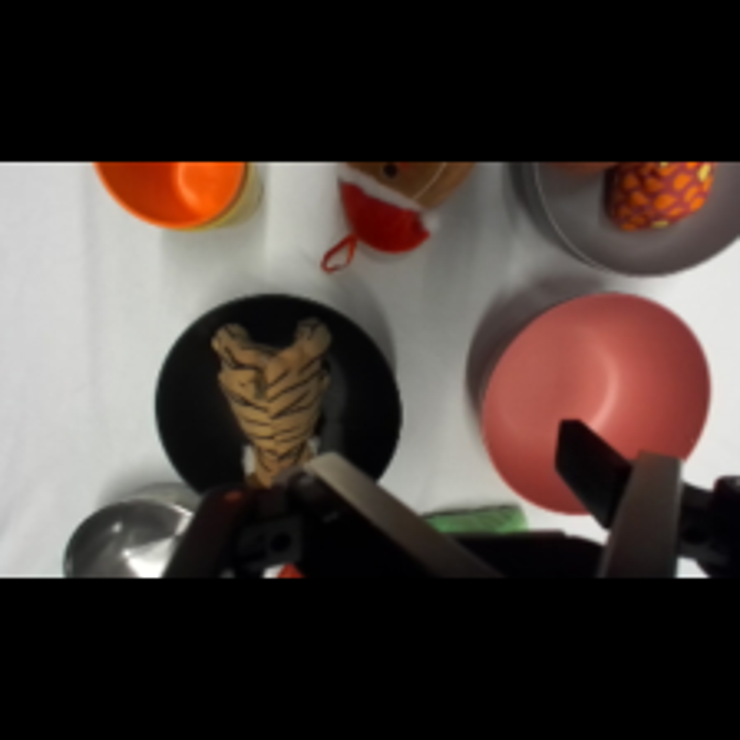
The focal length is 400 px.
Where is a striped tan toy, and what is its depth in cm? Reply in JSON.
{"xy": [272, 388], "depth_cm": 25.9}
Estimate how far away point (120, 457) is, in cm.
35.5
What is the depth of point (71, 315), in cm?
32.5
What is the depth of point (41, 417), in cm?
34.3
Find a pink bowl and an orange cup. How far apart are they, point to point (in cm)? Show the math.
Pink bowl: at (596, 398), depth ~ 36.0 cm
Orange cup: at (173, 186), depth ~ 30.2 cm
Offset across the image ~ 38.8 cm
Depth offset = 36.0 - 30.2 = 5.8 cm
Distance = sqrt(offset across the image**2 + depth offset**2) = sqrt(38.8**2 + 5.8**2) = 39.2 cm
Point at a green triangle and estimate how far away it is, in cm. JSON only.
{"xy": [480, 520], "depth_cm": 36.8}
